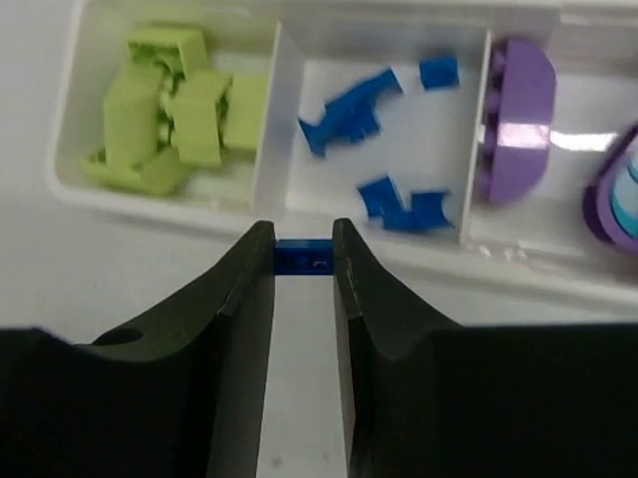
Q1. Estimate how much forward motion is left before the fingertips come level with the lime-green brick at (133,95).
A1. Roughly 8.5 cm ahead of the tips.

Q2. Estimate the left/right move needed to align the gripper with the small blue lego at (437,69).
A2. Around 5.4 cm to the right.

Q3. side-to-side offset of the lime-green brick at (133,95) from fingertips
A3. It's 7.3 cm to the left.

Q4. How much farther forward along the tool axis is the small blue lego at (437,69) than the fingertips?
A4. 9.7 cm ahead.

